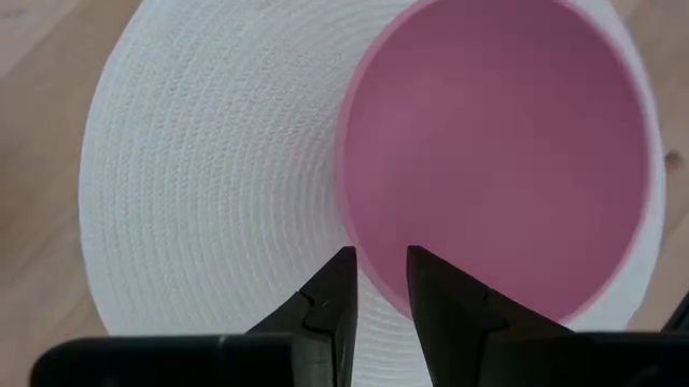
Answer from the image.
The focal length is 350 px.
Depth check: which is nearer the camera, the point at (341, 361) or the point at (215, 146)? Answer in a sentence.
Answer: It looks like the point at (341, 361) is nearer.
What distance separates the bowl at (501, 151) from the camera? Tell me briefly.
Answer: Maybe 0.18 metres.
From the camera's point of view, which is nearer: the point at (646, 48) or the point at (627, 181)? Tell me briefly.
Answer: the point at (627, 181)
What depth would a depth sensor at the camera report for the point at (422, 147)? Tell me briefly.
Answer: Maybe 0.18 metres.
How far away does the point at (84, 17) sit from the point where this was shot? Tell me briefly.
Answer: Depth: 0.17 metres.
